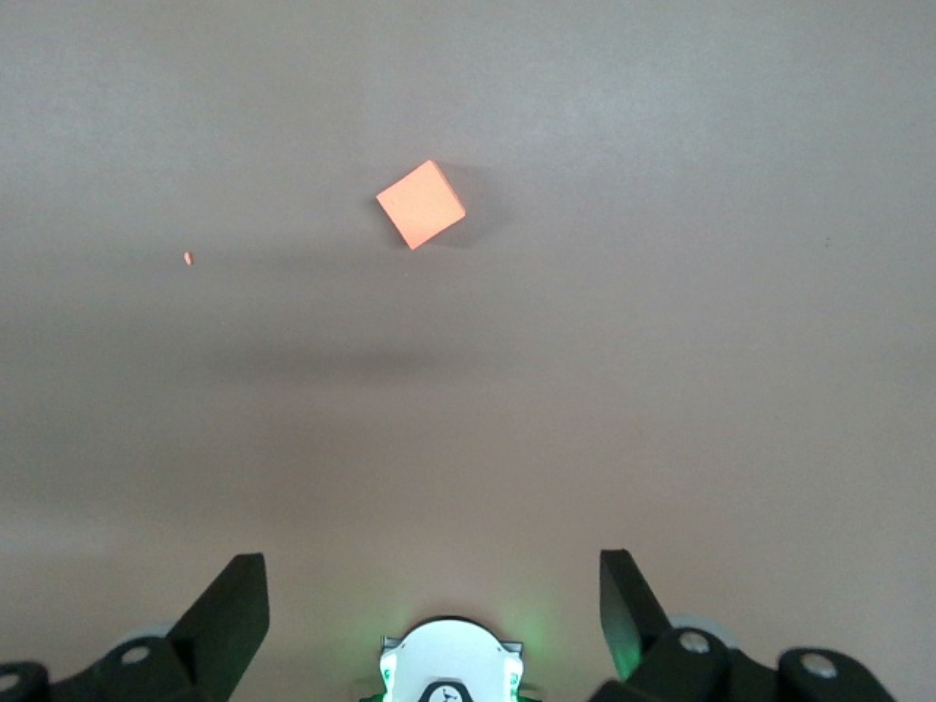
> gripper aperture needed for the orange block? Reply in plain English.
It's about 6.2 centimeters across.
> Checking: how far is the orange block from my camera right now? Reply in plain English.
52.6 centimeters.
